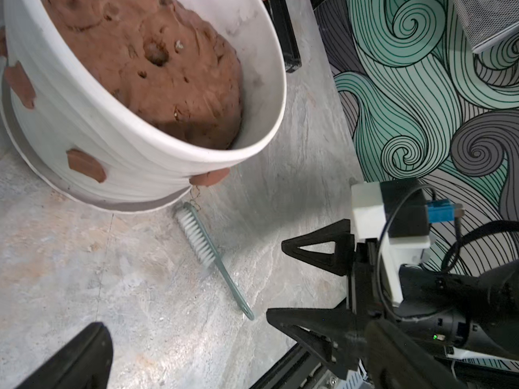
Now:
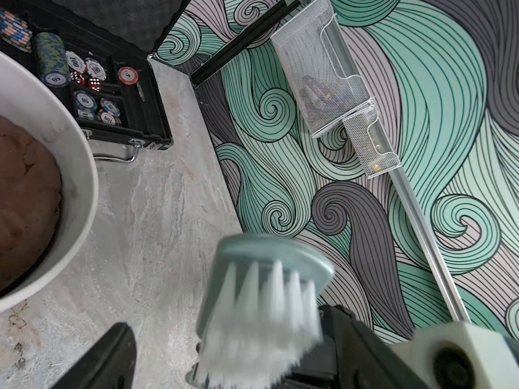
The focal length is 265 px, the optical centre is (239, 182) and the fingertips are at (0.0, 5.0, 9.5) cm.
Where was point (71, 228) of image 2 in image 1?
[262, 112]
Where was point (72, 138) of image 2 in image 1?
[260, 26]
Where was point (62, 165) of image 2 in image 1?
[244, 58]
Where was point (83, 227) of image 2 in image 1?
[280, 108]
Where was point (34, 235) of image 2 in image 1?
[230, 117]
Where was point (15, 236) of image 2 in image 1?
[216, 117]
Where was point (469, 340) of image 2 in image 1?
out of view
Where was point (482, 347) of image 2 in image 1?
out of view
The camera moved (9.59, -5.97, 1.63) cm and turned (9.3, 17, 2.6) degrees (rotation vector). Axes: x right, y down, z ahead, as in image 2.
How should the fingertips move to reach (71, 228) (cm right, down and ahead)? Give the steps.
Same point in image 1: (262, 112)
Lens distortion: small
Corrected for the turn = (262, 112) rotated by (-9.3, -17, -2.6) degrees = (181, 157)
Shift in x = 181 - 71 = 110 px
Pixels from centre = 181 - 239 = -58 px
Depth = (focal length * move right - pixels from centre * move ahead) / shift = (265 * 9.59 - (-58) * 1.63) / 110 = (2541.35 - (-94.54)) / 110 = 2635.89 / 110 = 24.0 cm
Right of the camera ≈ -15.2 cm
Down from the camera ≈ 3.9 cm
From the fingertips = (right, down, depth) - fingertips = (-15.2, 3.9, 24.0) - (0.0, 5.0, 9.5) = (-15.2, -1.1, 14.5) cm
If I closed now, would that point be between the fingertips? no
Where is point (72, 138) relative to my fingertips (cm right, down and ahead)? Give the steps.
Same point in image 1: (260, 26)
Lens distortion: small
Corrected for the turn = (260, 26) rotated by (-9.3, -17, -2.6) degrees = (176, 78)
Shift in x = 176 - 72 = 104 px
Pixels from centre = 176 - 239 = -63 px
Depth = (focal length * move right - pixels from centre * move ahead) / shift = (265 * 9.59 - (-63) * 1.63) / 104 = (2541.35 - (-102.69)) / 104 = 2644.04 / 104 = 25.4 cm
Right of the camera ≈ -16.0 cm
Down from the camera ≈ -4.0 cm
From the fingertips = (right, down, depth) - fingertips = (-16.0, -4.0, 25.4) - (0.0, 5.0, 9.5) = (-16.0, -9.0, 15.9) cm
If I closed now, would that point be between the fingertips? no
